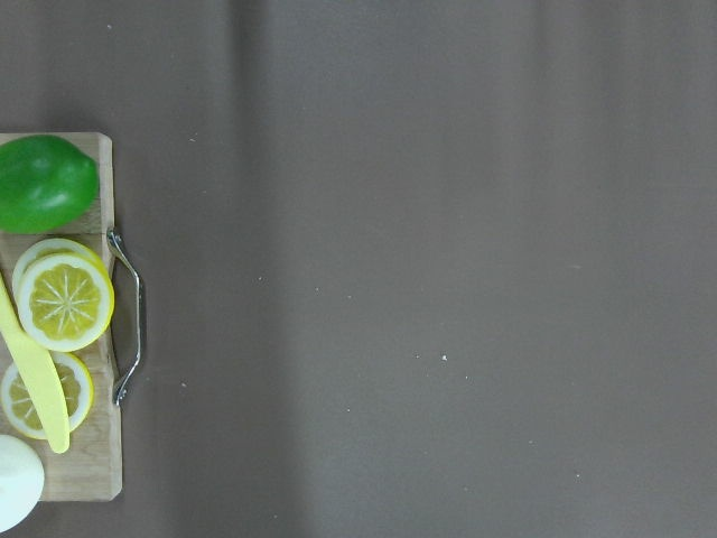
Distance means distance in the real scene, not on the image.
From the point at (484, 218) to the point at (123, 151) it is 0.244 m.
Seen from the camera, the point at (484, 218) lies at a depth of 0.348 m.
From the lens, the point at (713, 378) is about 0.357 m away.
